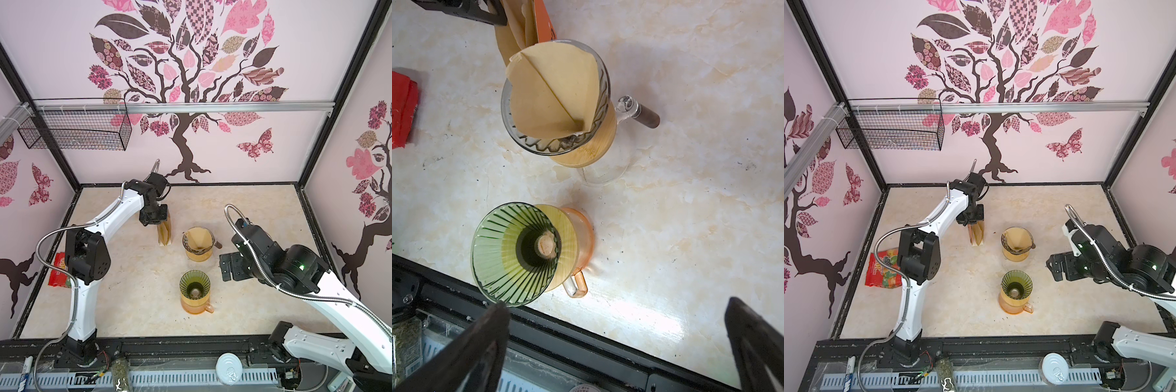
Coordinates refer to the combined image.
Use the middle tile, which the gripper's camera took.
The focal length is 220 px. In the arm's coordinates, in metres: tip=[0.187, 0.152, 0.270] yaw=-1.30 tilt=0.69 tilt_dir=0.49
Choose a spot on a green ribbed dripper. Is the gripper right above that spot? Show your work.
Green ribbed dripper: at (512, 251)
Where the gripper would land: (643, 254)
Gap right in the image ~ -0.154 m
Gap up in the image ~ 0.012 m
Image right, in the arm's axes = (cos(yaw), sin(yaw)) = (cos(-1.30), sin(-1.30)) = (0.267, -0.964)
Image up, in the arm's axes = (-sin(yaw), cos(yaw)) = (0.964, 0.267)
Move = gap right * image right + gap up * image up = -0.154 * (0.267, -0.964) + 0.012 * (0.964, 0.267) = (-0.030, 0.152) m
Target = tip + move = (0.187, 0.152) + (-0.030, 0.152) = (0.157, 0.304) m
Length of the move = sqrt((-0.030)**2 + 0.152**2) = 0.155 m
Lined up (within 0.02 m)? 0.155 >= 0.02, so no
